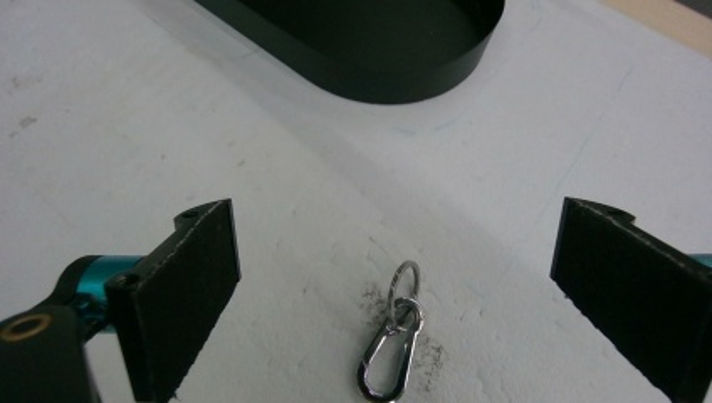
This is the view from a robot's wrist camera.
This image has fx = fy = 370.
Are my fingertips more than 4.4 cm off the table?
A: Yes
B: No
A
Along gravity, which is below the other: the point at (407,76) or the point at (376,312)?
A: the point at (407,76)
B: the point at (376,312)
B
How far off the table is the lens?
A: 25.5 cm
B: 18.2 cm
B
